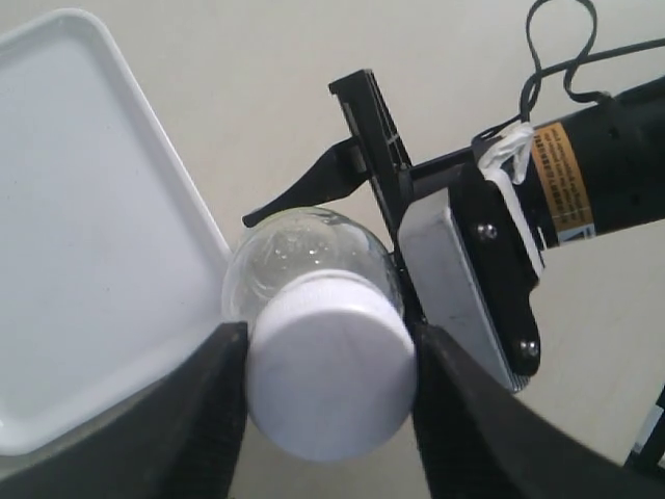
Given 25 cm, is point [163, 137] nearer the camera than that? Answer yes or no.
no
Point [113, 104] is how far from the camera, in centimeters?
About 36.5 cm.
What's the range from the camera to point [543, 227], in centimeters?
I'd say 22.4 cm.
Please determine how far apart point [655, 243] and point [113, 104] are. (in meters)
roughly 0.405 m
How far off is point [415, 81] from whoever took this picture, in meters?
0.384 m from the camera.
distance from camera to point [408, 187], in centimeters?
Close to 23.5 cm.
